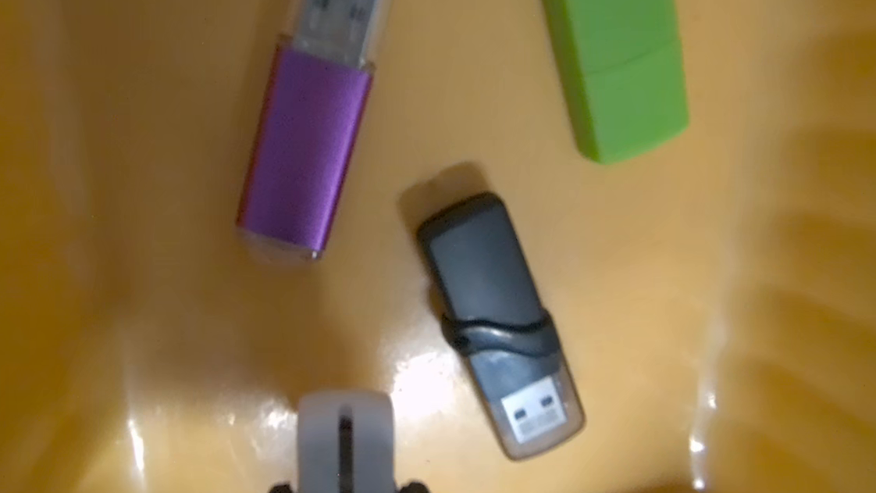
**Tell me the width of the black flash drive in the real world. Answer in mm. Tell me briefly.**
roughly 20 mm

